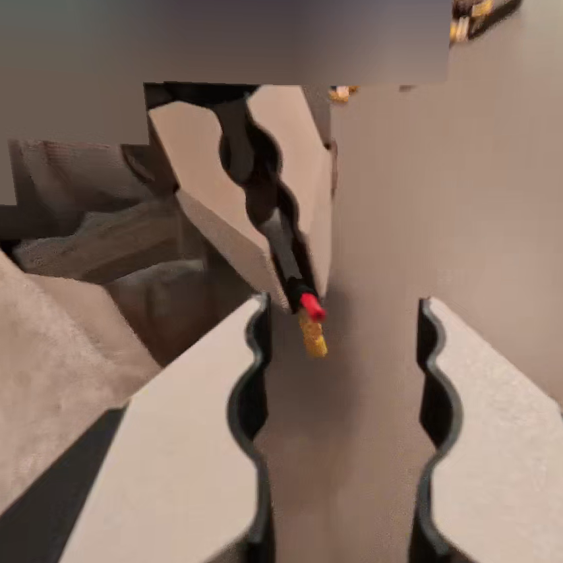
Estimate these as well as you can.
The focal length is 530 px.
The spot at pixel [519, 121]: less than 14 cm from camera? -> no
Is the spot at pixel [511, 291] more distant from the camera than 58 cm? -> no
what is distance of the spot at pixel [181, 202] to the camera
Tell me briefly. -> 22.0 cm.
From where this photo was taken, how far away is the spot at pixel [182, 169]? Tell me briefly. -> It's 22.1 cm away.
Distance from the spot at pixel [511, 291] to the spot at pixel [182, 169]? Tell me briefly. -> approx 15.8 cm
